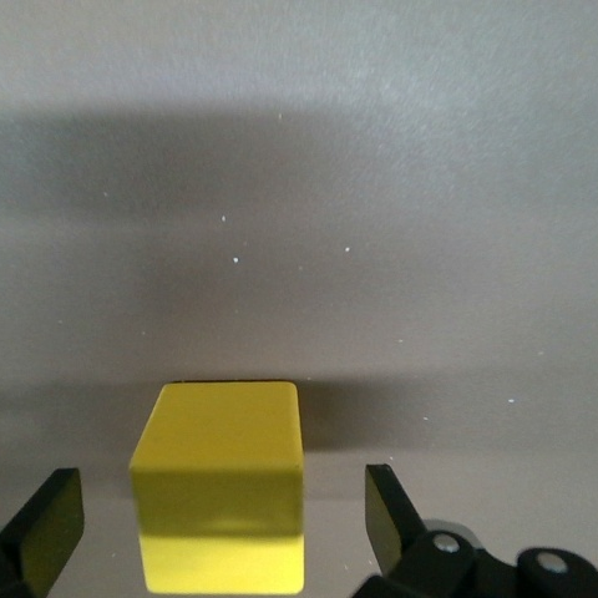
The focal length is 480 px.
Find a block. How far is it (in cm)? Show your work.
Position in the image: (216, 467)
Opposite edges: (134, 489), (302, 487)
Apparent size = sqrt((302 - 134)^2 + (489 - 487)^2) = 168 px
Actual size: about 4.9 cm
Distance = focal length * actual size / apparent size = 480 * 4.9 / 168 = 14.0 cm
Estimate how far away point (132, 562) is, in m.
0.21
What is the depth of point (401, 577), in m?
0.09
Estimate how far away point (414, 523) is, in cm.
11.5
